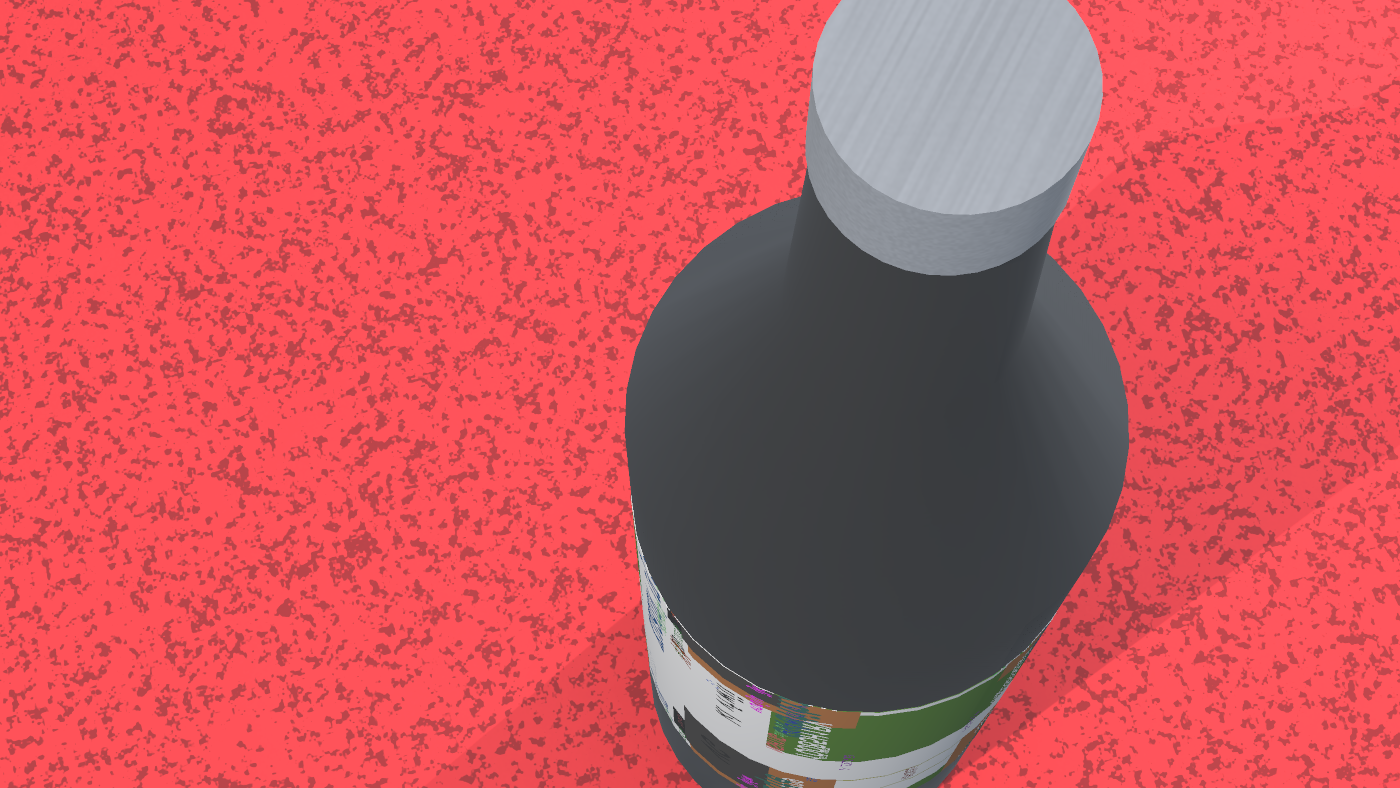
Please tell me the depth of the bottle near column 879, row 412 as seen from the camera. Tell me briefly. 29.4 centimetres or so.
Pixel column 1364, row 10 or pixel column 1025, row 146, which one's closer? Tell me briefly. Pixel column 1025, row 146 is in front.
Of pixel column 569, row 121 and pixel column 1090, row 50, which has the smaller depth? Tell me briefly. Pixel column 1090, row 50 is closest.
How far is pixel column 1243, row 195 from where the picture was taken? Tell me briefly. Depth: 56.0 centimetres.
How far is pixel column 787, row 218 from me, looking through this camera? Tell me briefly. Roughly 32.2 centimetres.
